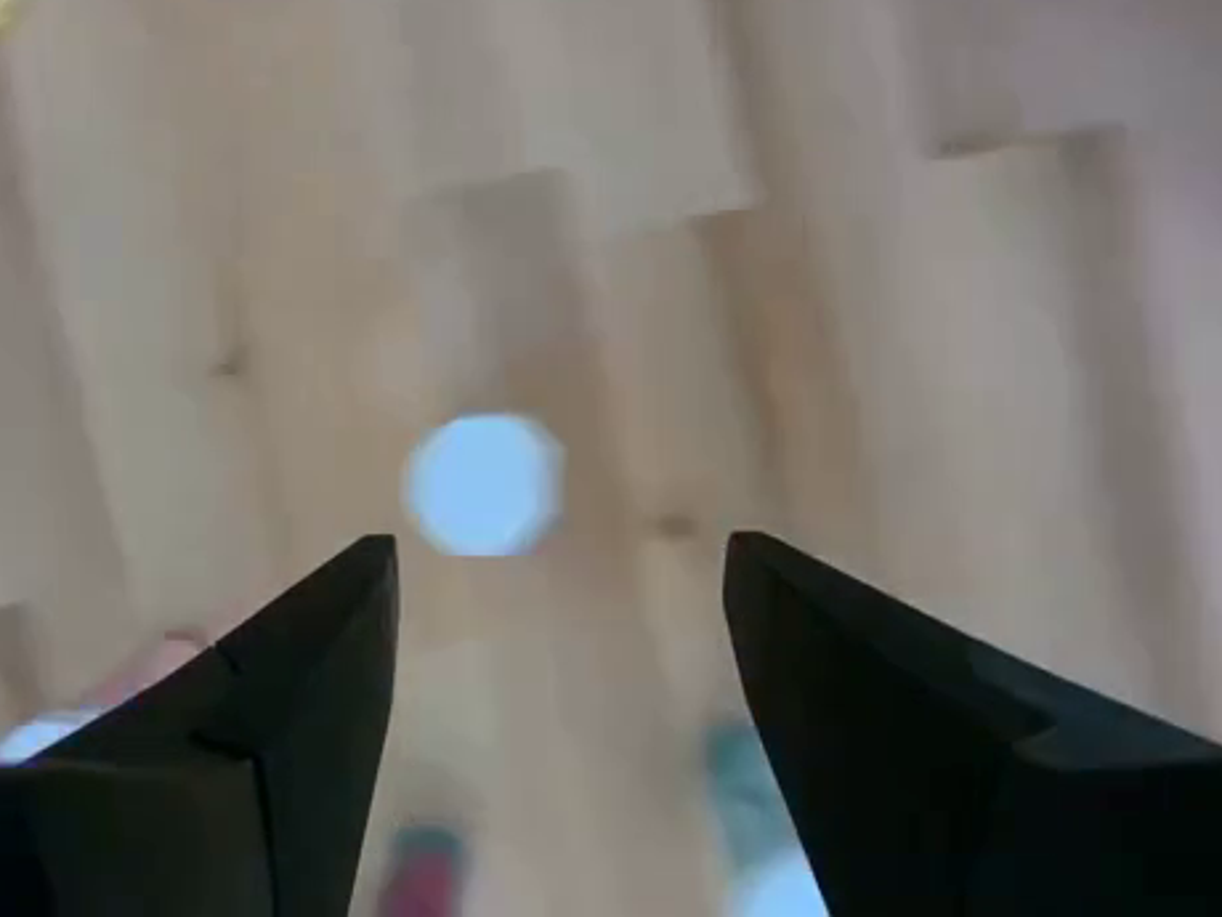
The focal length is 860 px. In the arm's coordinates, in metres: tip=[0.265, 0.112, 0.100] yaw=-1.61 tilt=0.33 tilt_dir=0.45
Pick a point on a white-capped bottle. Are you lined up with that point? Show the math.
White-capped bottle: at (482, 482)
Going straight down, the gripper lands at: (610, 475)
Error right in the image ≈ -0.021 m
Error up in the image ≈ 0.005 m
Image right, in the arm's axes = (cos(yaw), sin(yaw)) = (cos(-1.61), sin(-1.61)) = (-0.039, -0.999)
Image up, in the arm's axes = (-sin(yaw), cos(yaw)) = (0.999, -0.039)
Move = error right × image right + error up × image up = -0.021 × (-0.039, -0.999) + 0.005 × (0.999, -0.039) = (0.006, 0.021) m
Goal = tip + move = (0.265, 0.112) + (0.006, 0.021) = (0.271, 0.133) m
Distance to move = √(0.006² + 0.021²) = 0.022 m
Lined up (within 0.02 m)? 0.022 ≥ 0.02, so no
